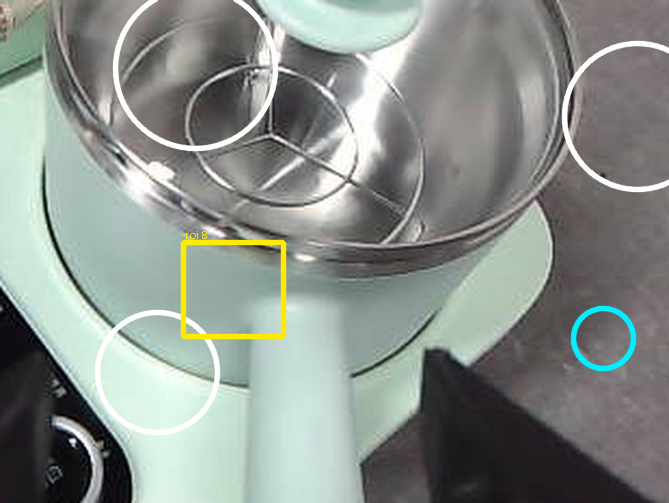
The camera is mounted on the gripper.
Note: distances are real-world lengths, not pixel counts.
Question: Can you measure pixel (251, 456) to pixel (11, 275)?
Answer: ~11.4 centimetres.

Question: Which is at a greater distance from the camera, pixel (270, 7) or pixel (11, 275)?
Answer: Pixel (11, 275).

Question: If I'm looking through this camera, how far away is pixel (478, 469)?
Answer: ~10.3 centimetres.

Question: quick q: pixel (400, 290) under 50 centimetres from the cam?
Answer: Yes.

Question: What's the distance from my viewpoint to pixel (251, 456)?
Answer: ~25.1 centimetres.

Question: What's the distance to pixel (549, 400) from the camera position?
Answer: ~41.2 centimetres.

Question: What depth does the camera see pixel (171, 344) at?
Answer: ~30.1 centimetres.

